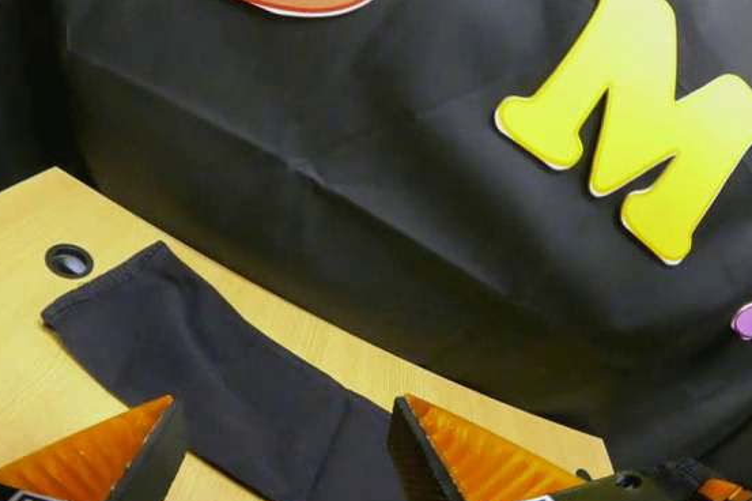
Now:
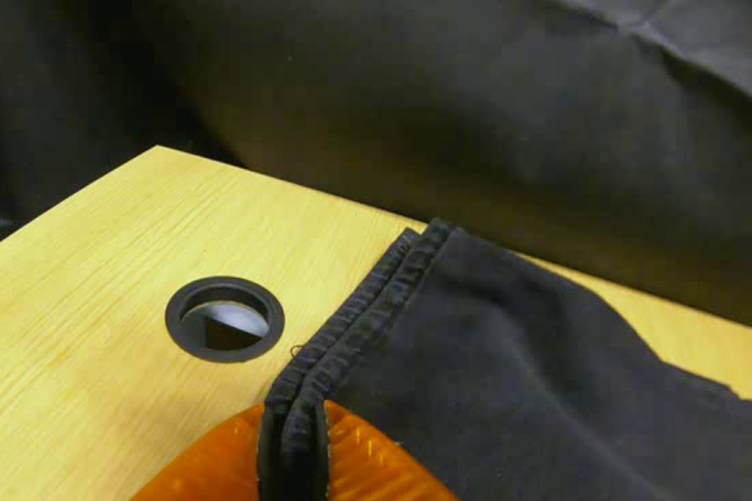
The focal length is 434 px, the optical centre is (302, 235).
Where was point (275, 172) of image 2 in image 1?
[114, 198]
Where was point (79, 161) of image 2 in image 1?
[4, 159]
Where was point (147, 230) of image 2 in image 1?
[38, 218]
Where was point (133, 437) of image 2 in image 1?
[17, 295]
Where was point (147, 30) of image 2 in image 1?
[65, 104]
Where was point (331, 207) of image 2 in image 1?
[135, 223]
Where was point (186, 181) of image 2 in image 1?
[62, 195]
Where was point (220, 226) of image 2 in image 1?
[71, 223]
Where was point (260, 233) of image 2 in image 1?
[87, 230]
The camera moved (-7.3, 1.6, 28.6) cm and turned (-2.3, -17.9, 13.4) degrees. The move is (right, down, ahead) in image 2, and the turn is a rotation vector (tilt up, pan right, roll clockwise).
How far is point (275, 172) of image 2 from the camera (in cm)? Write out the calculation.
Match in image 1: (114, 198)
Lens distortion: too large to triangulate
Estimated depth ≈ 32.8 cm
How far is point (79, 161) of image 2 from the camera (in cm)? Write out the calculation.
Match in image 1: (4, 159)
Lens distortion: too large to triangulate
Estimated depth ≈ 39.8 cm
